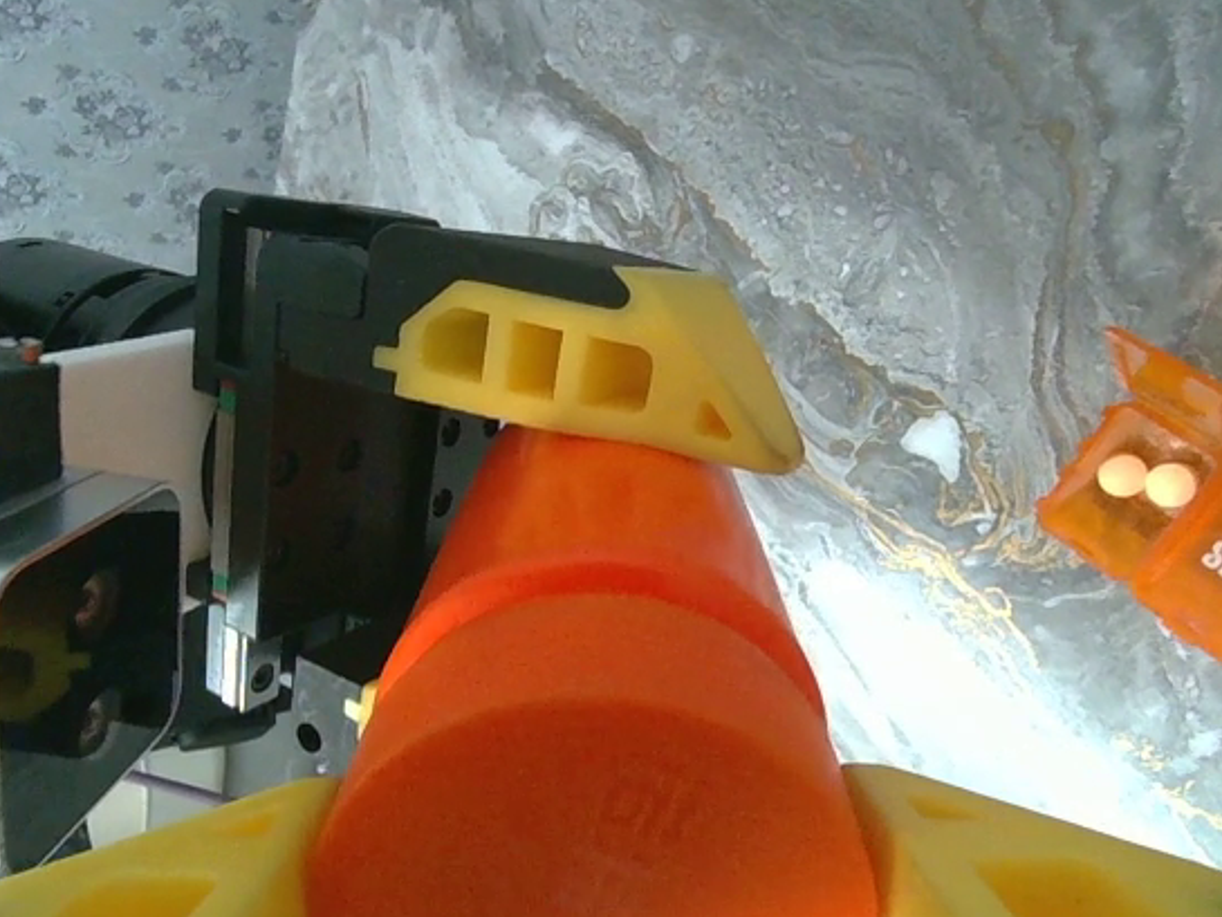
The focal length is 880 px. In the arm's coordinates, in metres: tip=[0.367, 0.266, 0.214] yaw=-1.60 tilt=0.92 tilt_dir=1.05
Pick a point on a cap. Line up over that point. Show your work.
Cap: pixel (581, 875)
Where the gripper would land: (1148, 590)
Gap right in the picture ≈ 0.016 m, ignoring height (the point only appears left of the landing spot because of the viewpoint)
Gap up in the picture ≈ 0.005 m, ignoring height (the point only appears below the landing spot because of the viewpoint)
Picture right, in the arm's axes = (cos(yaw), sin(yaw)) = (cos(-1.60), sin(-1.60)) = (-0.029, -1.000)
Picture up, in the arm's axes = (-sin(yaw), cos(yaw)) = (1.000, -0.029)
Move = gap right * picture right + gap up * picture up = 0.016 * (-0.029, -1.000) + 0.005 * (1.000, -0.029) = (0.005, -0.016) m
New position = tip + move = (0.367, 0.266) + (0.005, -0.016) = (0.372, 0.250) m
Length of the move = sqrt(0.005^2 + (-0.016)^2) = 0.017 m
Lined up to begin with (within 0.02 m)? 0.017 < 0.02, so yes
